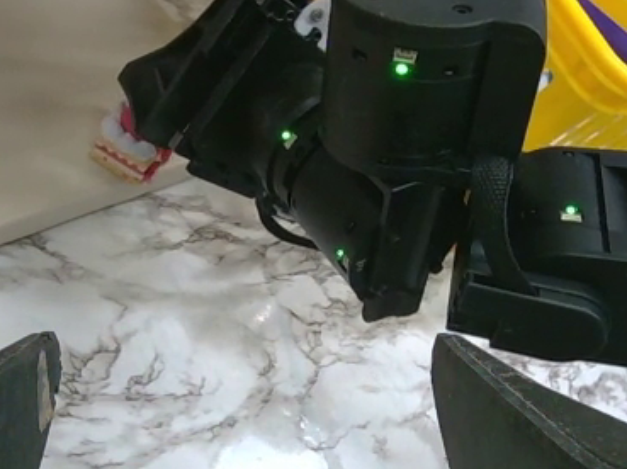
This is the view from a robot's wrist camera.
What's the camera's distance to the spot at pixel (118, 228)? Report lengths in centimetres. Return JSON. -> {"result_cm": 43.0}
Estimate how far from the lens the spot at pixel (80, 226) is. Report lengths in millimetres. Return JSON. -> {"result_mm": 415}
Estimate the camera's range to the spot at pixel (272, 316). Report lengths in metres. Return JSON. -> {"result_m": 0.457}
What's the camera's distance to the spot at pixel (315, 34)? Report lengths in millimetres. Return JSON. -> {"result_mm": 308}
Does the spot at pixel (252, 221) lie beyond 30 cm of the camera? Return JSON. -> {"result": true}
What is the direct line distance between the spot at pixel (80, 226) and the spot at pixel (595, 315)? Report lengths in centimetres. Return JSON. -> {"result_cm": 30.7}
